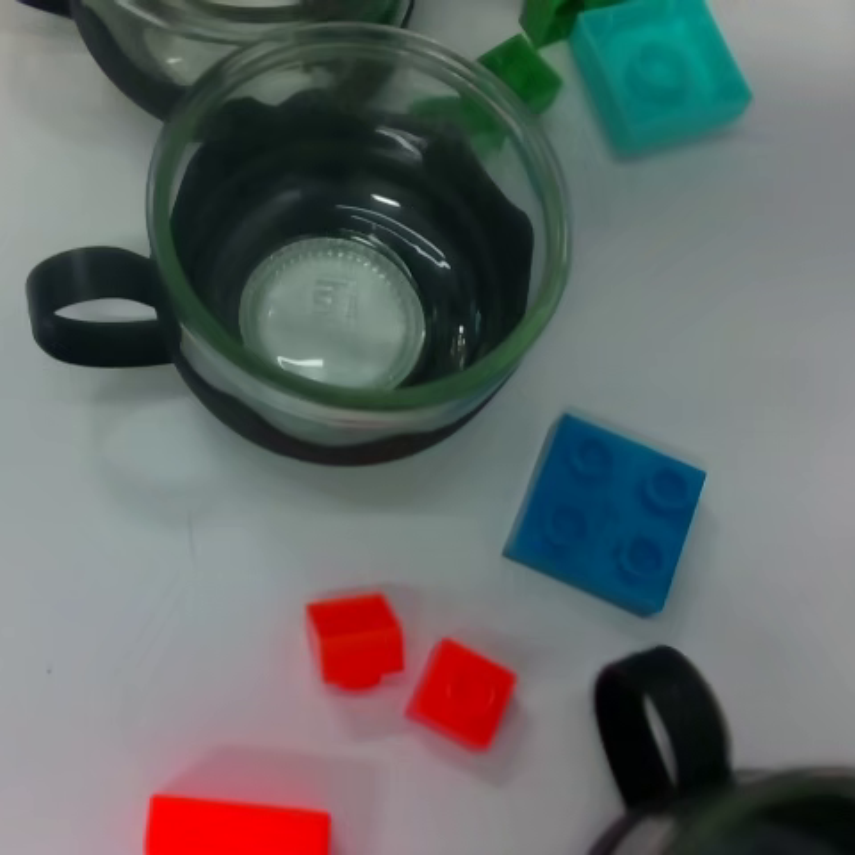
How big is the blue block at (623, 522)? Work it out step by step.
Actual span ~ 3.1 cm
Opposite edges: (532, 485), (681, 546)
Apparent span = sqrt((681 - 532)**2 + (546 - 485)**2) = 161 px
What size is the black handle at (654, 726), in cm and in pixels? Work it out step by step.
Actual span ~ 2.3 cm
Opposite edges: (602, 743), (718, 707)
Apparent span = sqrt((718 - 602)**2 + (743 - 707)**2) = 121 px
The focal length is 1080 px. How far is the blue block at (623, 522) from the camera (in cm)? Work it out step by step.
Depth = focal length * actual span / apparent span = 1080 * 3.1 / 161 = 20.8 cm
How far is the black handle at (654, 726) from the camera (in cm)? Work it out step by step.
Depth = focal length * actual span / apparent span = 1080 * 2.3 / 121 = 20.5 cm
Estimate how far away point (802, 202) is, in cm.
25.5
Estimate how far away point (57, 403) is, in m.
0.22
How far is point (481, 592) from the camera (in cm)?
21.7
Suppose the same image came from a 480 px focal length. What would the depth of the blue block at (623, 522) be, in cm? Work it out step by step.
Depth = focal length * actual span / apparent span = 480 * 3.1 / 161 = 9.2 cm
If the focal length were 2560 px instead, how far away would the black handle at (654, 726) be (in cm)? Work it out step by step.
Depth = focal length * actual span / apparent span = 2560 * 2.3 / 121 = 48.7 cm
